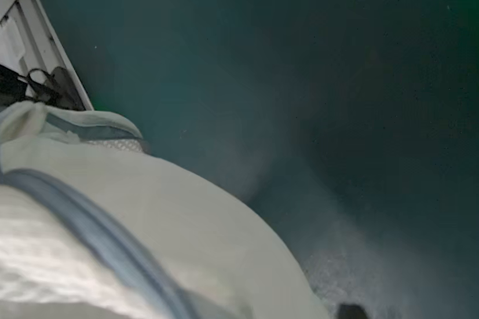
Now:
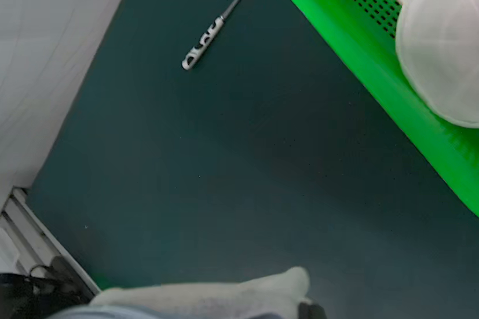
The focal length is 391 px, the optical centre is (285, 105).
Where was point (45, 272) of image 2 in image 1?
[45, 79]
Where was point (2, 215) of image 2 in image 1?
[14, 4]
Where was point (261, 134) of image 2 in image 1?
[321, 10]
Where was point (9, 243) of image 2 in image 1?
[17, 36]
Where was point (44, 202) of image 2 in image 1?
[58, 6]
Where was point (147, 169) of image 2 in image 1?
[175, 8]
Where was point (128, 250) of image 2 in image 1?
[135, 90]
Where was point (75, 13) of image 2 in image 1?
out of view
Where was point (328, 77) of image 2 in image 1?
out of view
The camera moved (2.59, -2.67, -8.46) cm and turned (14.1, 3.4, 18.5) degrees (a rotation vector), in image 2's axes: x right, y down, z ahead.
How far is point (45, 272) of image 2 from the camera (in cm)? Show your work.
In image 1: (45, 79)
Lens distortion: small, but non-square pixels can throw off triangulation
Depth ≈ 56.6 cm
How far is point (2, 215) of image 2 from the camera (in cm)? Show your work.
In image 1: (14, 4)
Lens distortion: small, but non-square pixels can throw off triangulation
Depth ≈ 68.7 cm
